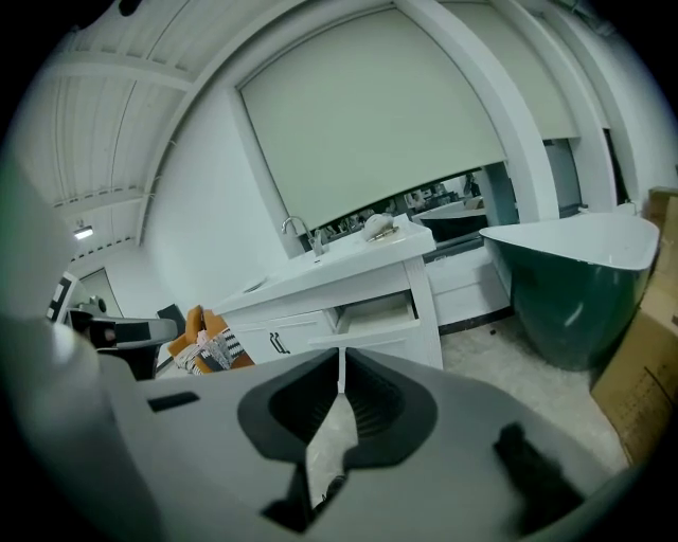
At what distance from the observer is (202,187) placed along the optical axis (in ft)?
3.67

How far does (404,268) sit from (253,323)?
69.2cm

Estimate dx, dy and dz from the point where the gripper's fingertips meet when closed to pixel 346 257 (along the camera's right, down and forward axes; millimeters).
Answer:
(23, -86, 297)

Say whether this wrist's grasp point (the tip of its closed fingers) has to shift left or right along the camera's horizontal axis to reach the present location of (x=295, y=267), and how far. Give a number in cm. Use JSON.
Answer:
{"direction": "left", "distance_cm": 22.9}

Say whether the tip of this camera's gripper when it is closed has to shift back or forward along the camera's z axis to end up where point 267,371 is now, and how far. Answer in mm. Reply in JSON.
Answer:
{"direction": "back", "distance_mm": 35}

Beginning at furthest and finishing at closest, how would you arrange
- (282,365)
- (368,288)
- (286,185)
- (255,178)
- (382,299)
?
(286,185) > (255,178) > (382,299) > (368,288) > (282,365)

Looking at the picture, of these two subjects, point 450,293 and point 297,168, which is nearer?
point 450,293

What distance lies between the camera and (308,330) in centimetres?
58.9

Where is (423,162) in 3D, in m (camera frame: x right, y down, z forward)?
(0.507, -0.667, 0.807)

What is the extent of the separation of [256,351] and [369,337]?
2.434 ft

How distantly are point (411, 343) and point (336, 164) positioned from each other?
43.35 inches

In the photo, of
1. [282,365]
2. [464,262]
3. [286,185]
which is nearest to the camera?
[282,365]

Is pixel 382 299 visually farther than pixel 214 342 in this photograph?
No

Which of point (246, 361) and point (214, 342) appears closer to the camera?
point (214, 342)

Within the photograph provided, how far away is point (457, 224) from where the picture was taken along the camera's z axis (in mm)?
1255

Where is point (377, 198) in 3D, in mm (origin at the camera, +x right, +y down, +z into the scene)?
(240, -471, 972)

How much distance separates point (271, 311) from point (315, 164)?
1.00 meters

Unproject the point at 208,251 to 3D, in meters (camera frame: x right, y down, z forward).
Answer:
(-1.348, -0.199, 1.350)

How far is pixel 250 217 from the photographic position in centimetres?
105.5

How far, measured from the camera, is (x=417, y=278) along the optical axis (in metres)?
0.40

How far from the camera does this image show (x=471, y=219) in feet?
3.95

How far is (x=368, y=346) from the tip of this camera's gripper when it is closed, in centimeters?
30.2

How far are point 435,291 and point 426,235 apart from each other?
68.4 cm

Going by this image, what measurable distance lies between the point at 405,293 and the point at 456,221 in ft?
4.02

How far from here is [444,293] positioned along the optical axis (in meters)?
0.85

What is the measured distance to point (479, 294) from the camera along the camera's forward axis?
0.78 metres

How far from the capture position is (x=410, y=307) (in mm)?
467
